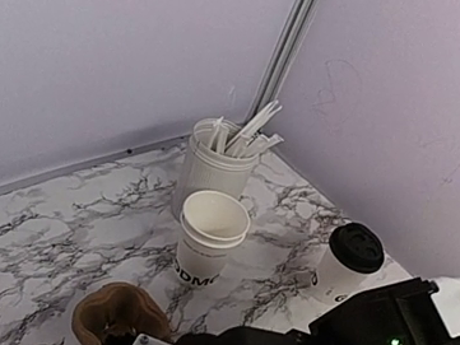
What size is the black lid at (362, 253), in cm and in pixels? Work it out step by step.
Real size: about 8.4 cm
Opposite edges: (337, 228), (377, 269)
Size in pixels = sqrt((377 - 337)^2 + (269 - 228)^2) = 57 px
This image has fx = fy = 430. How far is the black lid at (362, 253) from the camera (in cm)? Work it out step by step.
Depth = focal length * real size / size in pixels = 430 * 8.4 / 57 = 63.4 cm
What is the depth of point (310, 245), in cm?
76.6
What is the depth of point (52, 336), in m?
0.48
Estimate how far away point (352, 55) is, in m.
0.82
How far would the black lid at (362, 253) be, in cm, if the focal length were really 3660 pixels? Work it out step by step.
Depth = focal length * real size / size in pixels = 3660 * 8.4 / 57 = 539.4 cm
